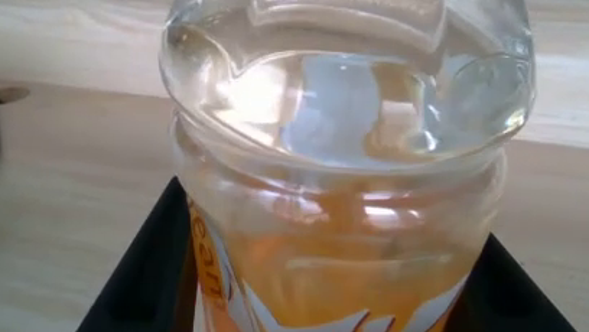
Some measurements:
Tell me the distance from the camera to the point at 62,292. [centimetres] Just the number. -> 28.2
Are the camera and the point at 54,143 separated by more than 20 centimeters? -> Yes
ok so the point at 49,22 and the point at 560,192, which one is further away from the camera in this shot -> point at 49,22
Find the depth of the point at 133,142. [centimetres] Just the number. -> 44.3
